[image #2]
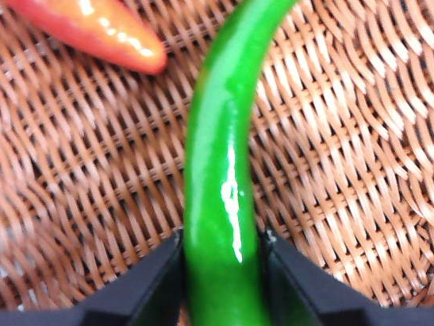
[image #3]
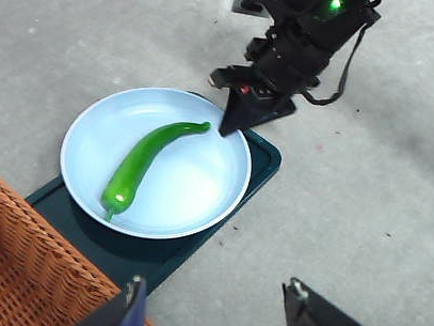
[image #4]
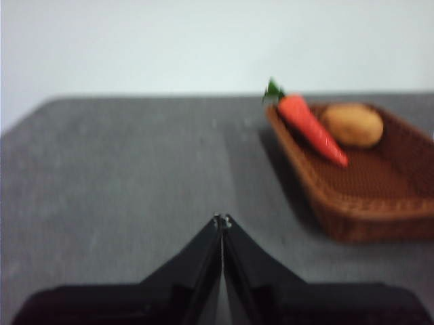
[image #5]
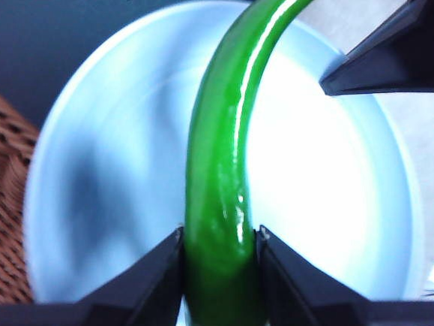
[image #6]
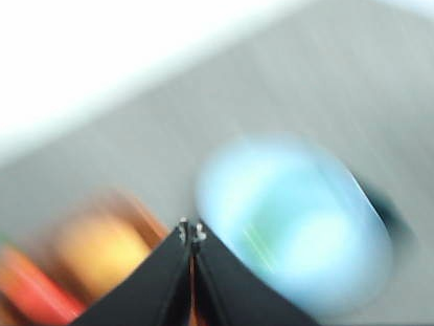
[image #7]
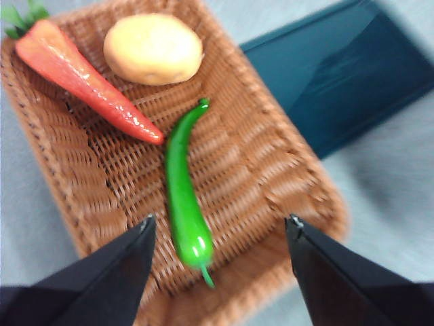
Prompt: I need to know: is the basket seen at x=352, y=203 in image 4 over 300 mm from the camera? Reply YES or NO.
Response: NO

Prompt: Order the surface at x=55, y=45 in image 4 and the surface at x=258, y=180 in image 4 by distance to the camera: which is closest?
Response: the surface at x=258, y=180 in image 4

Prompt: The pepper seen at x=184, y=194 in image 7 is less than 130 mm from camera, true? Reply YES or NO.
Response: NO

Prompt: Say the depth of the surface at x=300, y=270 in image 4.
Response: 273 mm

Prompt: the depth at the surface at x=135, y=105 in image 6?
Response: 772 mm

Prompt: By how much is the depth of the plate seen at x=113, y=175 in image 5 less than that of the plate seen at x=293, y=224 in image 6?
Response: 400 mm

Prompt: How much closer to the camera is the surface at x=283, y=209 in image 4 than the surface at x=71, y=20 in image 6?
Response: 348 mm

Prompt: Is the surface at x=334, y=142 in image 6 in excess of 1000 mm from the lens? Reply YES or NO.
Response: NO

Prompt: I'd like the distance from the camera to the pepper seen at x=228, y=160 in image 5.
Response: 115 mm

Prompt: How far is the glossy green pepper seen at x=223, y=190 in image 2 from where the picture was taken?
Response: 110 mm

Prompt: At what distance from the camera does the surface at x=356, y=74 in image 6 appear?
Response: 811 mm

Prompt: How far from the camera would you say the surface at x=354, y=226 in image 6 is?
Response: 589 mm

